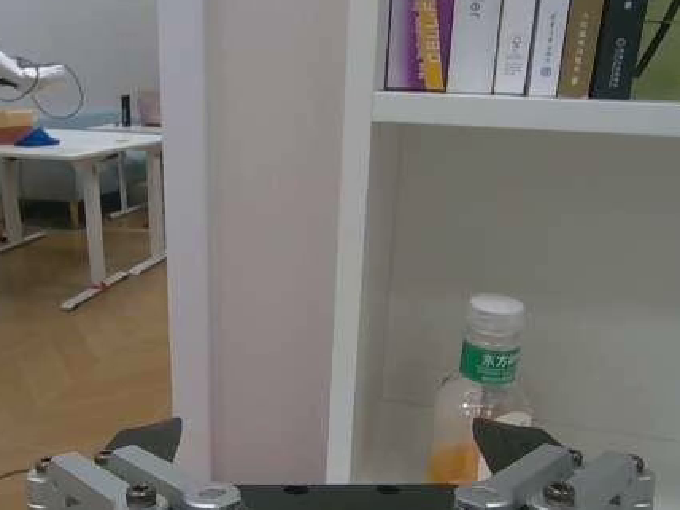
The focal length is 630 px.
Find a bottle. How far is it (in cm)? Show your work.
Location: (486, 390)
Endpoints: (441, 386), (521, 393)
Apparent span = √((521 - 441)² + (393 - 386)²) = 80 px
Physical span ≈ 5.8 cm
Distance from the camera = focal length × physical span / apparent span = 630 × 5.8 / 80 = 45.7 cm
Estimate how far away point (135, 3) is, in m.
4.82
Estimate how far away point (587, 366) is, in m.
0.65
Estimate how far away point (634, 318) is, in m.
0.63
